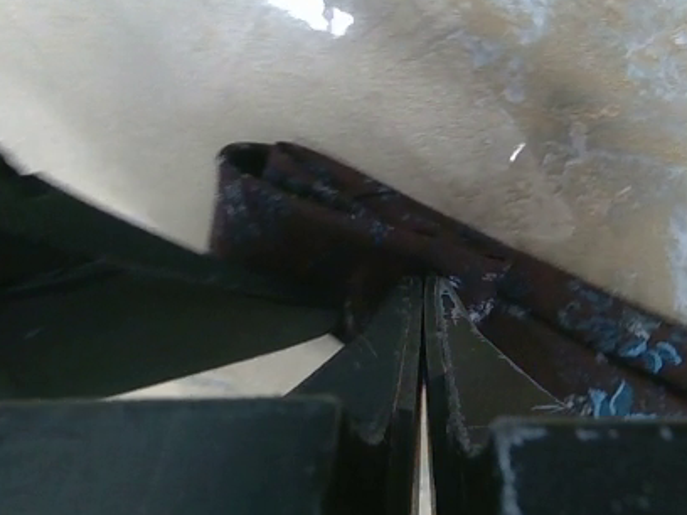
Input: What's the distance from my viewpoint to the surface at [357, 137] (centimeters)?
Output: 16.3
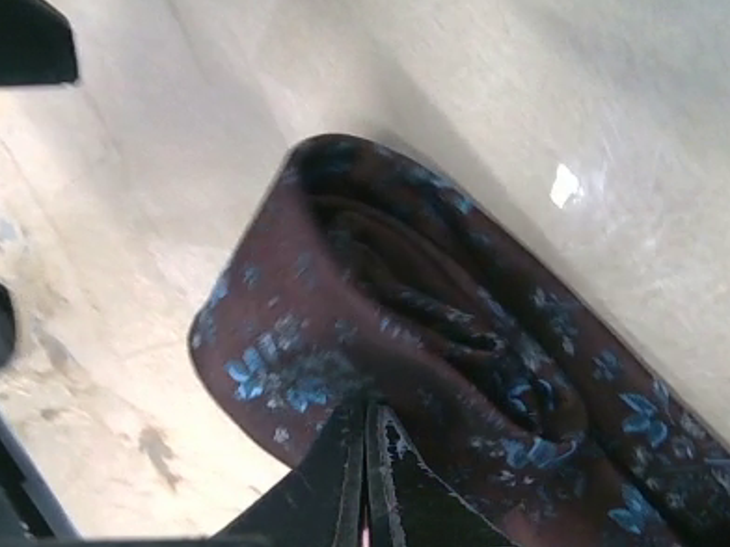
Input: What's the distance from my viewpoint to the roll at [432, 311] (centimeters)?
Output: 14.2
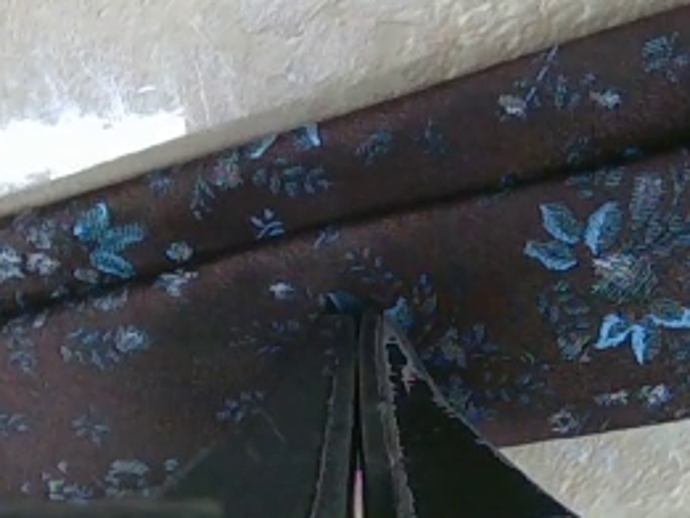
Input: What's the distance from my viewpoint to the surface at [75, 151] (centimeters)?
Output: 14.7
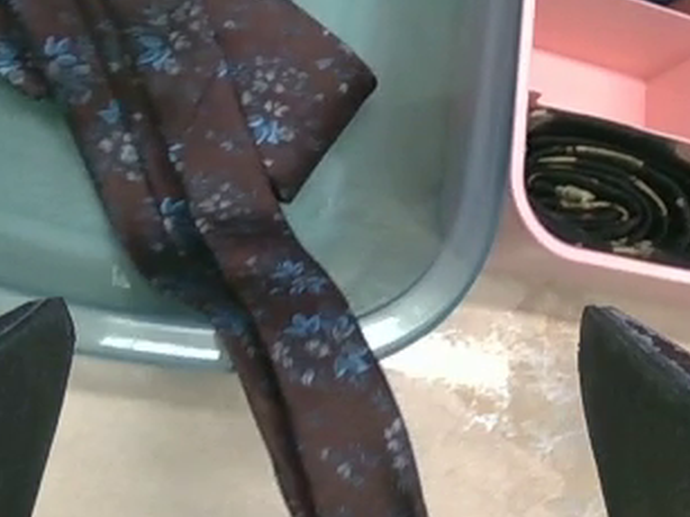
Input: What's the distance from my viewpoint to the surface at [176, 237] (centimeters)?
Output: 33.6
